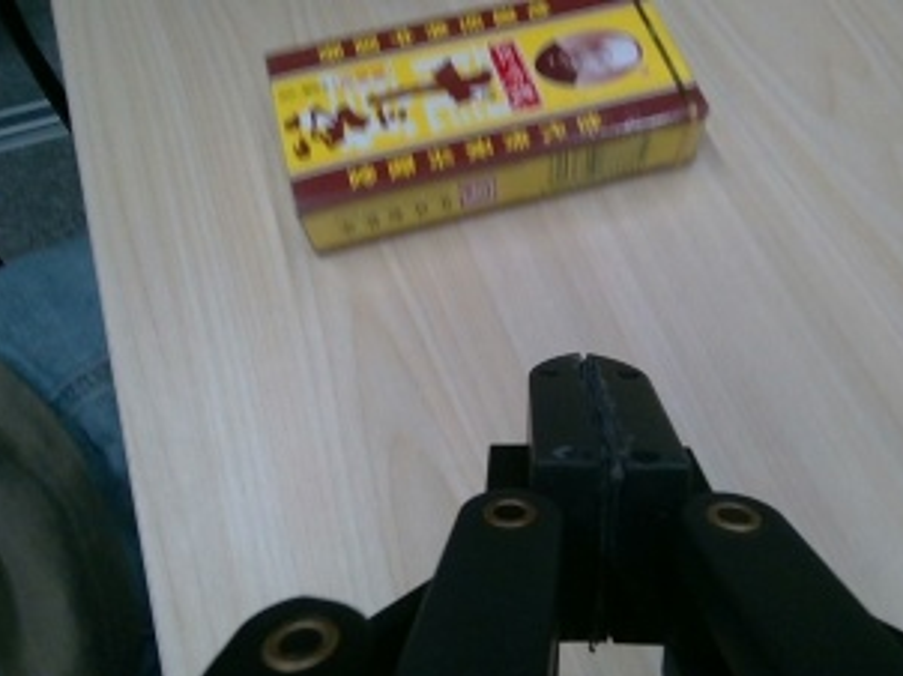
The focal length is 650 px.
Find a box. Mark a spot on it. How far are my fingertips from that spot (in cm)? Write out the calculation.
Where the fingertips would meet: at (567, 408), depth ~ 11.2 cm
Box: at (488, 109), depth ~ 18.4 cm
Forward = object depth - fingertip depth = 18.4 - 11.2 = 7.2 cm
Right of the fingertips ~ -1.6 cm
Down from the fingertips ~ -8.0 cm
Total distance = sqrt(forward**2 + right**2 + down**2) = sqrt(7.2**2 + (-1.6)**2 + (-8.0)**2) = 10.9 cm
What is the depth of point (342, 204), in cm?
17.8
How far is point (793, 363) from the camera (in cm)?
17.9
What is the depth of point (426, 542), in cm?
16.2
